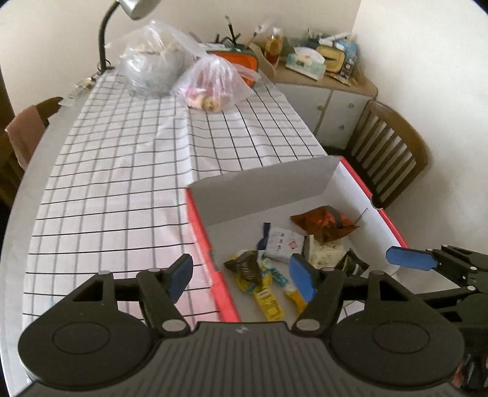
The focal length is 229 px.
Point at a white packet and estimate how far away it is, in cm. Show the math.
Position in the image: (284, 243)
Edges: (267, 241), (302, 249)
Span in the image = √((302 − 267)² + (249 − 241)²) = 36 px
True span ≈ 5.9 cm
Depth = focal length × true span / span in the image = 229 × 5.9 / 36 = 37.5 cm
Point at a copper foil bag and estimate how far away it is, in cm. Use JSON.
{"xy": [323, 221], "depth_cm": 33.5}
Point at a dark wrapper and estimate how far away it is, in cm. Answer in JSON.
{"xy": [247, 266], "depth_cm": 29.5}
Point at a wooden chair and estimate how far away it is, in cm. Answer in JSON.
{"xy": [387, 153], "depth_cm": 91.7}
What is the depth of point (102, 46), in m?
0.574
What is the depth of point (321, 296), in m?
0.075
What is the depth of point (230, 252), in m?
0.354
